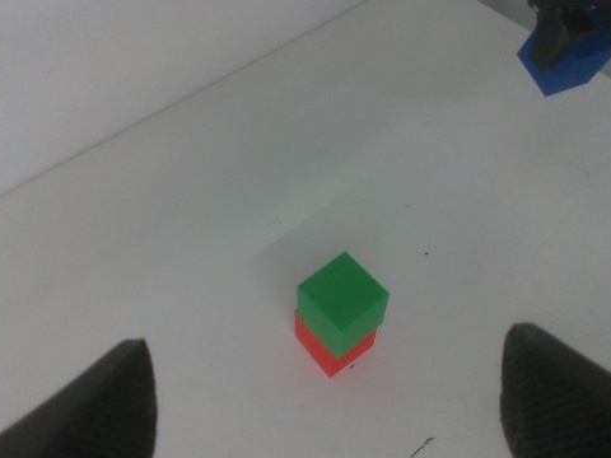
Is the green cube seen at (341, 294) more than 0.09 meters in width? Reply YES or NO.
NO
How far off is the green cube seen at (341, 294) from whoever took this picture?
42.9 centimeters
